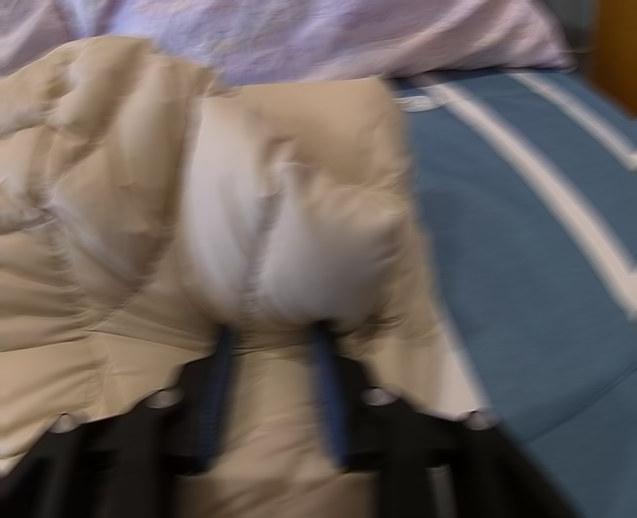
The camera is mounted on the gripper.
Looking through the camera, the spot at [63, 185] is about 8 centimetres away.
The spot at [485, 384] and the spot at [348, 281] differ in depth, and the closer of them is the spot at [348, 281].
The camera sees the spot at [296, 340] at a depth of 11 centimetres.
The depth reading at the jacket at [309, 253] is 9 centimetres.
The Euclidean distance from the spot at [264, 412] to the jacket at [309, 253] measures 5 centimetres.
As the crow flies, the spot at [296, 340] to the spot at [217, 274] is 4 centimetres.
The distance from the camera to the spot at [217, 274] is 10 centimetres.
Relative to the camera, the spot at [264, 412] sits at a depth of 9 centimetres.
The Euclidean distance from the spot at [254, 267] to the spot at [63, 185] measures 7 centimetres.
